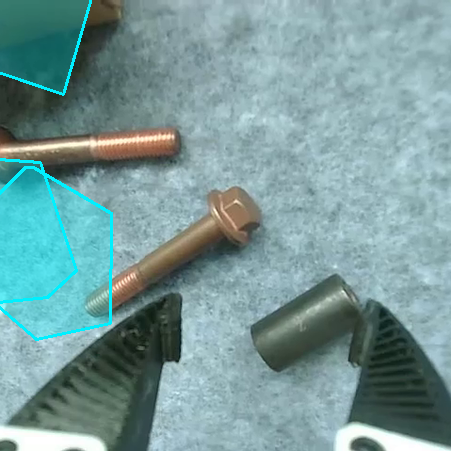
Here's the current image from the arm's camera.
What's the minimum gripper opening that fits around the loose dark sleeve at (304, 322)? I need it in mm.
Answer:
The loose dark sleeve at (304, 322) is approximately 16 mm in width.
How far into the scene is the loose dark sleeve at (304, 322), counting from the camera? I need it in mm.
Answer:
The estimated depth of the loose dark sleeve at (304, 322) from the camera is 130 mm.
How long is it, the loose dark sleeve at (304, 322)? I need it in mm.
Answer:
The length of the loose dark sleeve at (304, 322) is about 34 mm.
